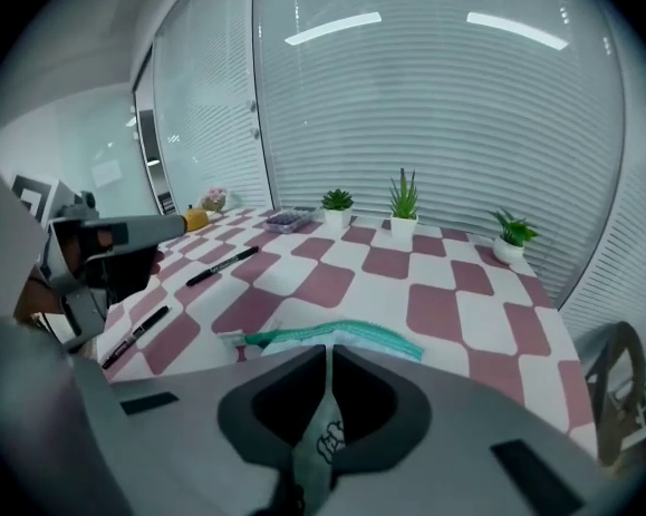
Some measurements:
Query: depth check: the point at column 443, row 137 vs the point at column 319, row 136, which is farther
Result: That would be the point at column 319, row 136.
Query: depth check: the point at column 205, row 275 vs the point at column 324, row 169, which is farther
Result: That would be the point at column 324, row 169.
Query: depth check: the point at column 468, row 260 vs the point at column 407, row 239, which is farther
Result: That would be the point at column 407, row 239.
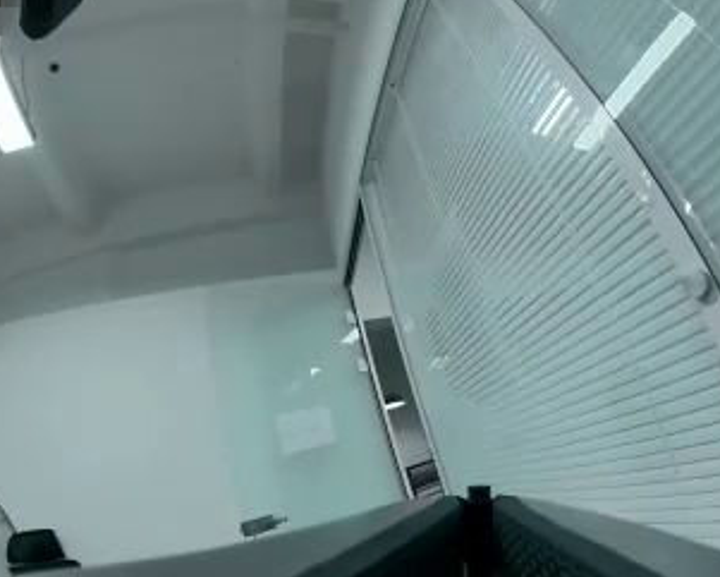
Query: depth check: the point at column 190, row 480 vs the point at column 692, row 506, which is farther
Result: That would be the point at column 190, row 480.
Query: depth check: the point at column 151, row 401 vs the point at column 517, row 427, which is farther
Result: That would be the point at column 151, row 401.
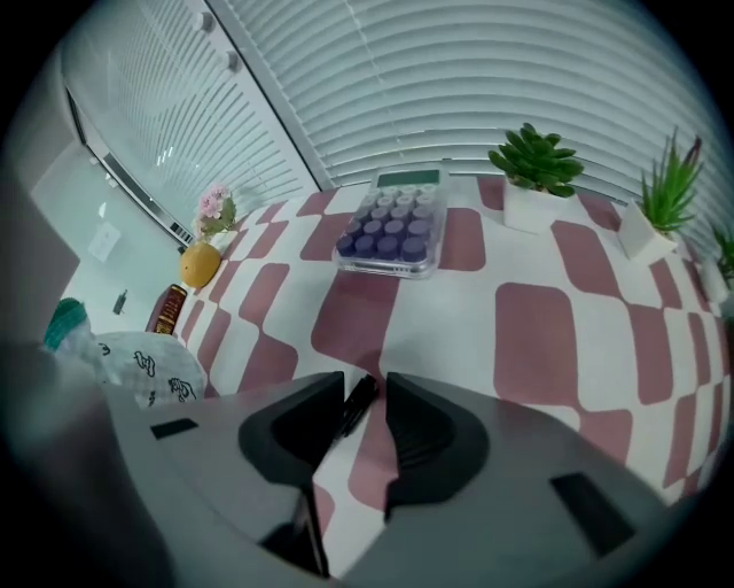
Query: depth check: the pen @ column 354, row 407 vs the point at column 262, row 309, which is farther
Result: That would be the point at column 262, row 309.
